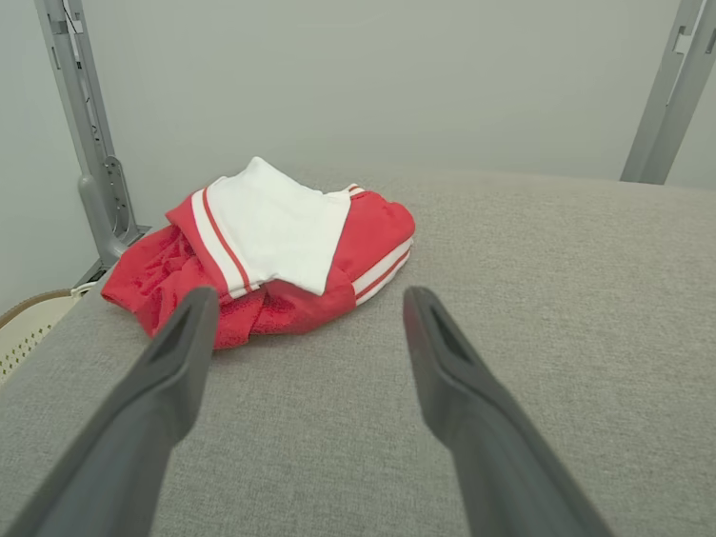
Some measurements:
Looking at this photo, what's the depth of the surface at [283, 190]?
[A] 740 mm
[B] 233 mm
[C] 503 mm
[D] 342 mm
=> D
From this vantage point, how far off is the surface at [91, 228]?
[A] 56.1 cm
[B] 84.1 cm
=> B
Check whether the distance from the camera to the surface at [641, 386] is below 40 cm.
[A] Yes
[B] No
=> A
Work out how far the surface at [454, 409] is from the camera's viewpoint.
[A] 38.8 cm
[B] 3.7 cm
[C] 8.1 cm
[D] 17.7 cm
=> C
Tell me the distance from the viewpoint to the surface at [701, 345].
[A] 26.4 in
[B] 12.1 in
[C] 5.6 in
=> B
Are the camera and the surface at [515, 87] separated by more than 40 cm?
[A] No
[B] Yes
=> B
